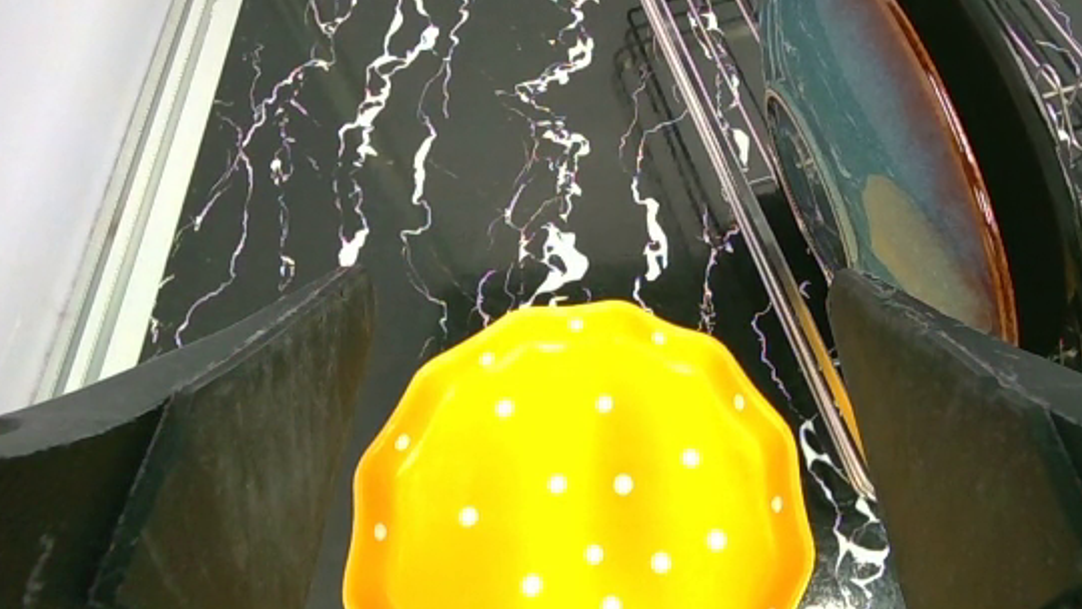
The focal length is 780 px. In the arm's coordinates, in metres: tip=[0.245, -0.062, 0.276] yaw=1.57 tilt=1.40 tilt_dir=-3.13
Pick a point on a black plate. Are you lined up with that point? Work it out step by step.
Black plate: at (956, 15)
Spot straight below the gripper: (634, 494)
Offset right in the image: about 0.102 m
Offset up in the image: about 0.109 m
Image right, in the arm's axes = (cos(yaw), sin(yaw)) = (cos(1.57), sin(1.57)) = (0.001, 1.000)
Image up, in the arm's axes = (-sin(yaw), cos(yaw)) = (-1.000, 0.001)
Move = offset right * image right + offset up * image up = 0.102 * (0.001, 1.000) + 0.109 * (-1.000, 0.001) = (-0.109, 0.102) m
New position = tip + move = (0.245, -0.062) + (-0.109, 0.102) = (0.136, 0.040) m
Length of the move = sqrt((-0.109)^2 + 0.102^2) = 0.149 m
Lined up (within 0.02 m)? 0.149 >= 0.02, so no
